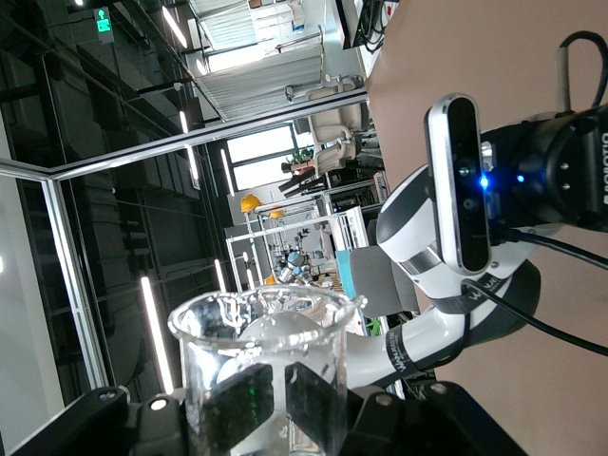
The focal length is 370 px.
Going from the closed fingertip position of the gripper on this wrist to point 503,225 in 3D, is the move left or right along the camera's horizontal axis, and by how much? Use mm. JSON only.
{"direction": "right", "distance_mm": 122}

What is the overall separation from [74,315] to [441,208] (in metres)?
1.41

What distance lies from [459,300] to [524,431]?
586mm

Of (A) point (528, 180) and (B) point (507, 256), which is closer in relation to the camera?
(A) point (528, 180)

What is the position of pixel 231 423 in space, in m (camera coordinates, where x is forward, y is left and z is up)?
(0.093, 0.019, -0.049)

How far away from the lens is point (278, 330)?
0.12m

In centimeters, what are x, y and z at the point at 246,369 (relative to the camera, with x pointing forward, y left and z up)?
(9.0, 1.5, -3.4)

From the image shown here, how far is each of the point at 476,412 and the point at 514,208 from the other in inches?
5.64

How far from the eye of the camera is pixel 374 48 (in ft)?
3.29

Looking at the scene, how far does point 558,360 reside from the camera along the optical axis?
534 millimetres

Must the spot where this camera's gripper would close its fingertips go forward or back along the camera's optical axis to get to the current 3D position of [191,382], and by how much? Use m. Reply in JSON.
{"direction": "back", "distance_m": 0.067}

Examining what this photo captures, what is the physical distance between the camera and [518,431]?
0.72 m

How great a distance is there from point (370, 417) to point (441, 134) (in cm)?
13.1

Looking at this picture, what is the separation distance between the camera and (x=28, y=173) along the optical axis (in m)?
1.16

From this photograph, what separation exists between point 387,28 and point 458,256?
0.90m

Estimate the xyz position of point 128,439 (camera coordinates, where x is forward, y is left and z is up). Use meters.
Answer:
(0.096, 0.047, -0.055)

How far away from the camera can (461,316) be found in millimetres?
330

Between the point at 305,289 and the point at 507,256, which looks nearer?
the point at 305,289

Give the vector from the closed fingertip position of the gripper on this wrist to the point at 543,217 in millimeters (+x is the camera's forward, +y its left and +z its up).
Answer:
(28, -136, 66)

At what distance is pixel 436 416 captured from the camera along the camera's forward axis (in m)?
0.10

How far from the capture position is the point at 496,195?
20.1cm

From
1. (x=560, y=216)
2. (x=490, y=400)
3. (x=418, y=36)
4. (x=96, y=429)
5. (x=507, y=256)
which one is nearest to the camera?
(x=96, y=429)

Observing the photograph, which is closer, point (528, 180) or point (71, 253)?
point (528, 180)

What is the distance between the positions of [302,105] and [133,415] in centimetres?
124.4

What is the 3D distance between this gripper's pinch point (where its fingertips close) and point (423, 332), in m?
0.23

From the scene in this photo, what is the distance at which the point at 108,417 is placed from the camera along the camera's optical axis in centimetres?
9.4

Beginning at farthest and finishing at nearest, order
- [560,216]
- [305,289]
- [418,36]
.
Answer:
[418,36] → [560,216] → [305,289]
